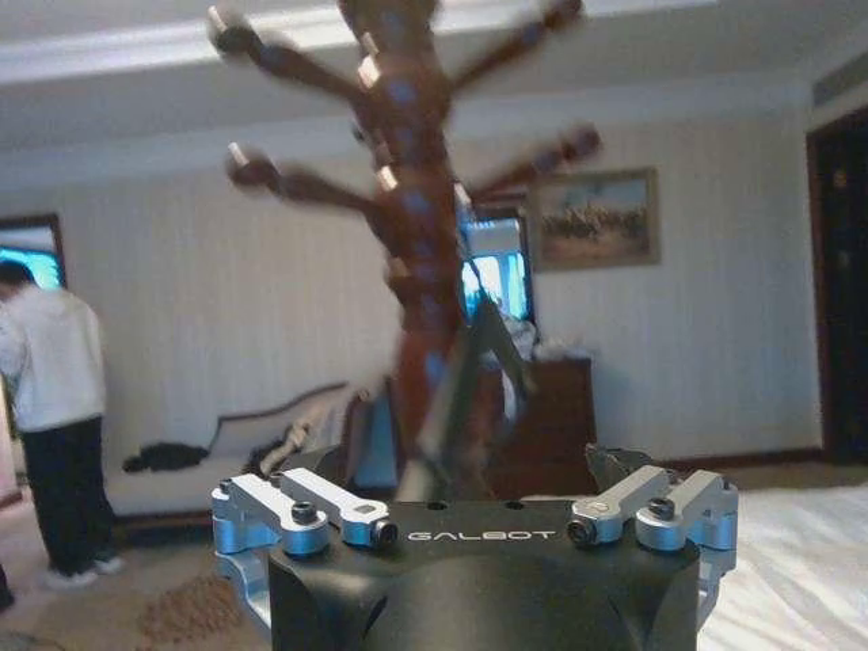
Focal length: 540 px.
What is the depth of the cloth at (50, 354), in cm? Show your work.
Physical size ~ 64.6 cm
Edge pixels: (45, 291), (56, 426)
Size in pixels = sqrt((56 - 45)**2 + (426 - 291)**2) = 135 px
Depth = focal length * physical size / size in pixels = 540 * 64.6 / 135 = 258.4 cm
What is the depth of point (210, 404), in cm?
358.6
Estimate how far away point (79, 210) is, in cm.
355.0
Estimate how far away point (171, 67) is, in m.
2.55
